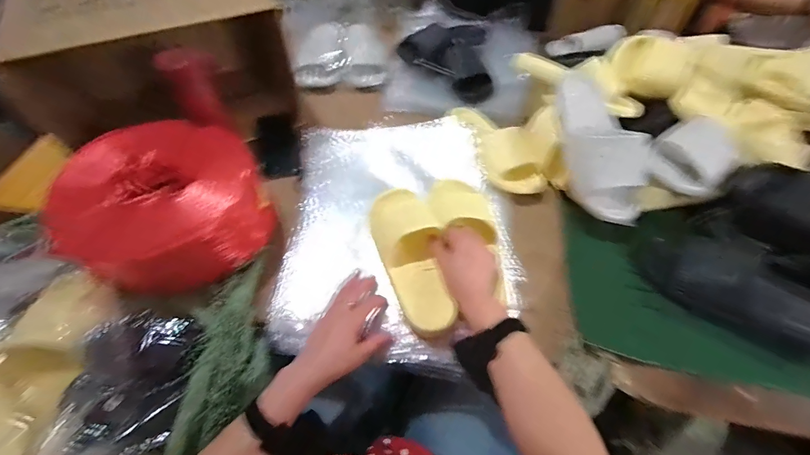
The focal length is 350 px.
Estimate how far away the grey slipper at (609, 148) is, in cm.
59.0
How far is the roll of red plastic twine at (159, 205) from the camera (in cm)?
55.7
